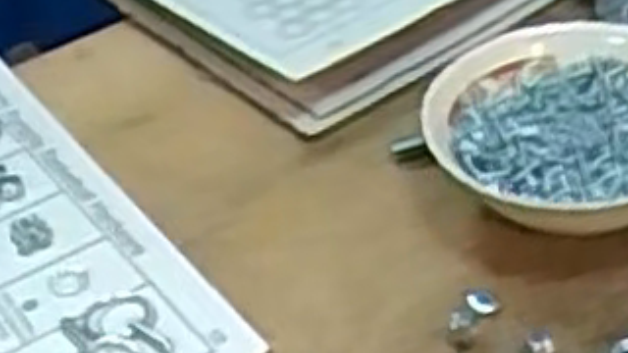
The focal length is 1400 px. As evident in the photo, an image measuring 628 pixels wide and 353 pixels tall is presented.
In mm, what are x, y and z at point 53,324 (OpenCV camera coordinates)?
(-116, 66, 626)

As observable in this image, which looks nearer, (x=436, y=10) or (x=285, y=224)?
(x=285, y=224)

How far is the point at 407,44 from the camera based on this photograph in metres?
0.807

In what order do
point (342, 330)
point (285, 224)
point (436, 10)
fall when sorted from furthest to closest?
point (436, 10) > point (285, 224) > point (342, 330)

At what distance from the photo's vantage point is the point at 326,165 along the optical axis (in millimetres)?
762

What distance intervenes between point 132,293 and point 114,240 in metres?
0.042

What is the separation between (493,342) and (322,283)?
0.311 ft

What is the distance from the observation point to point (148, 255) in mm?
658

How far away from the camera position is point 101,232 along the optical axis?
677mm

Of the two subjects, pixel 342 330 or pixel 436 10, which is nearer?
pixel 342 330

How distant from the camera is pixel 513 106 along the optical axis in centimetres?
72.3

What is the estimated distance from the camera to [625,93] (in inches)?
27.81

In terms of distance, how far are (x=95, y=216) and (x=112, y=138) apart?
5.10 inches

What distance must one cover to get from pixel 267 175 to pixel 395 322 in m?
0.143

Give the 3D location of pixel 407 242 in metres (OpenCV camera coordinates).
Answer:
(0.046, 0.033, 0.693)

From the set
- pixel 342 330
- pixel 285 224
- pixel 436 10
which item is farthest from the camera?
pixel 436 10

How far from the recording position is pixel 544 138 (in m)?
0.690

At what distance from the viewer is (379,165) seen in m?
0.750

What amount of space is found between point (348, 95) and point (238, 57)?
0.240ft

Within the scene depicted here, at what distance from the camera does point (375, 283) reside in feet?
2.220

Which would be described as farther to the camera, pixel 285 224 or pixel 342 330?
pixel 285 224

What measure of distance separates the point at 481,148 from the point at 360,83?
0.123 m

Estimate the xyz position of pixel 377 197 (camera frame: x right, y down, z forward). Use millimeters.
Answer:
(33, 11, 729)
